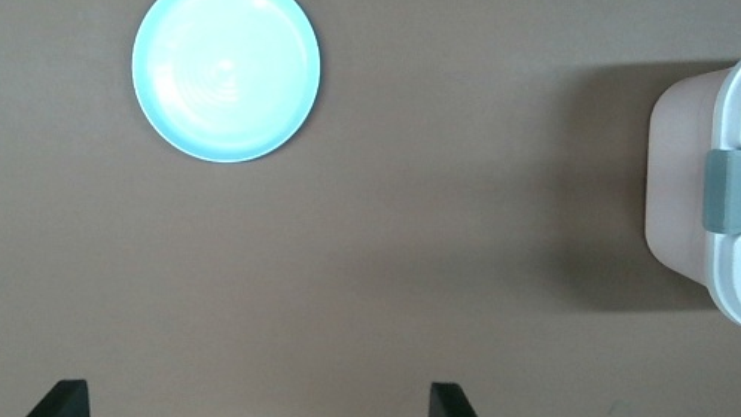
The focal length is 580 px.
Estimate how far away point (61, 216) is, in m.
0.60
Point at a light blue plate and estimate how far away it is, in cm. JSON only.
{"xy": [225, 55], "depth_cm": 57.8}
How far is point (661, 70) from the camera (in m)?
0.58
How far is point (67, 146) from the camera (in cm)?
59.6
